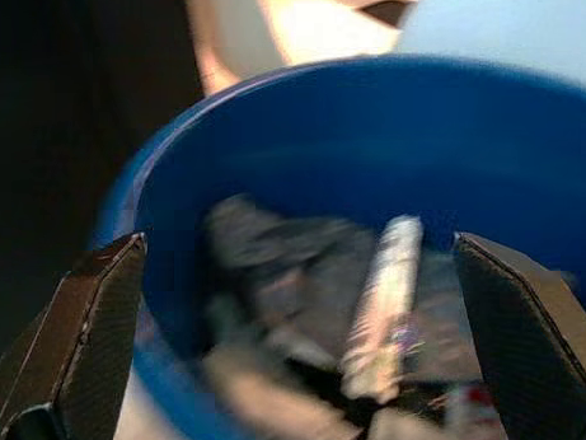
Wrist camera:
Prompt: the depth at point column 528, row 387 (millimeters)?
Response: 88 mm

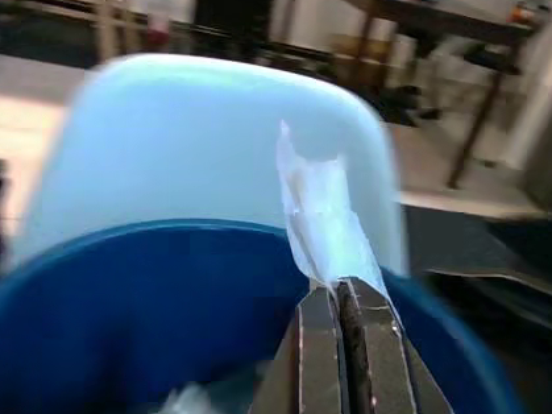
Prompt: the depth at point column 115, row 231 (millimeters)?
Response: 391 mm

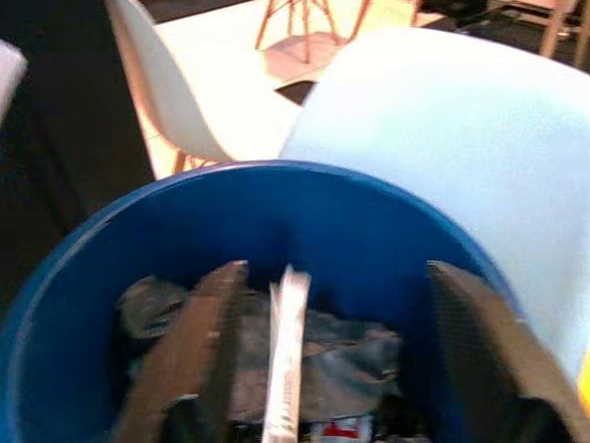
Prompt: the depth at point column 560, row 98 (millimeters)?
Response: 275 mm

